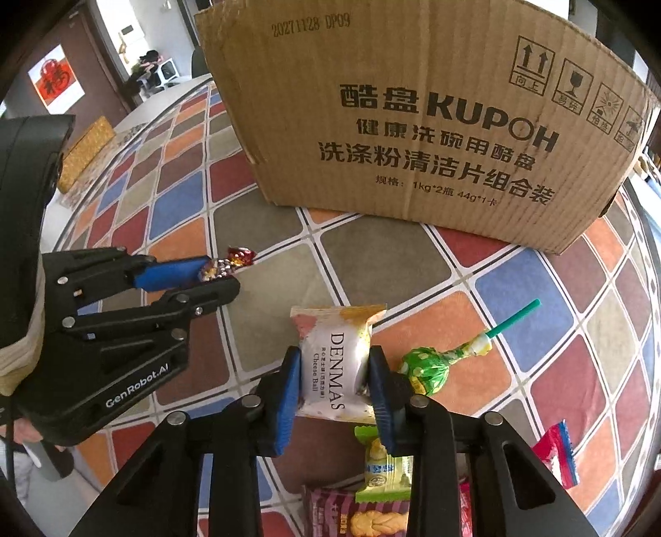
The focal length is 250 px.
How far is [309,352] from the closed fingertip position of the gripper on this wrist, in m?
0.024

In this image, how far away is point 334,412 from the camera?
0.101 meters

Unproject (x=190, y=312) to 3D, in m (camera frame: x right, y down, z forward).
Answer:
(-0.072, 0.014, 0.113)

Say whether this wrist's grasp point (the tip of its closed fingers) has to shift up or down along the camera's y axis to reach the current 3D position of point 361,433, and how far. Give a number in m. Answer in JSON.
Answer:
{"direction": "down", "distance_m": 0.034}

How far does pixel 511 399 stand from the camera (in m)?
0.108

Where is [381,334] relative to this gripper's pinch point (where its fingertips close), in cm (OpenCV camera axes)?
(2.5, -0.9, 0.7)

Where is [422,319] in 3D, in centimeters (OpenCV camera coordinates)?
(5.0, 2.0, 13.7)

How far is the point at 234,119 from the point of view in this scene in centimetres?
11.0

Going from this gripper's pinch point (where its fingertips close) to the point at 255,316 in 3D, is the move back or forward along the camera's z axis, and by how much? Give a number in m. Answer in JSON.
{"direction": "forward", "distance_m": 0.021}

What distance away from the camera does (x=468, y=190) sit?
118 millimetres

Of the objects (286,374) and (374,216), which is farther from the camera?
(374,216)

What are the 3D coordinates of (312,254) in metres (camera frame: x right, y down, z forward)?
(-0.014, -0.019, 0.164)

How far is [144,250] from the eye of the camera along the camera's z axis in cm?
19.3

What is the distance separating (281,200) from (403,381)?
0.142 metres

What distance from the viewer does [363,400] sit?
0.329 ft

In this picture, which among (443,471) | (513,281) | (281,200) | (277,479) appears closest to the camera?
(443,471)

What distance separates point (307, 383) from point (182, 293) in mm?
78

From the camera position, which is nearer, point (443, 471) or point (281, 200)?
point (443, 471)

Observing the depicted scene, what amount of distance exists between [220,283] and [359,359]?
90 mm

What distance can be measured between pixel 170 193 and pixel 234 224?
11.8 cm

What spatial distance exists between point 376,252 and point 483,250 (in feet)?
0.245

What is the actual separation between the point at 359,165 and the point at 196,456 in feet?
0.490

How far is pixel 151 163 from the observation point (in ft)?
0.895

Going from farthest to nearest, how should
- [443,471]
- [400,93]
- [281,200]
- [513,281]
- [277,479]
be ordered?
[281,200]
[513,281]
[277,479]
[400,93]
[443,471]

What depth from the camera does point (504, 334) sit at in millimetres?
125

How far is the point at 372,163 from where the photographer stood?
12.3 cm

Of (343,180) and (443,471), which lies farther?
(343,180)
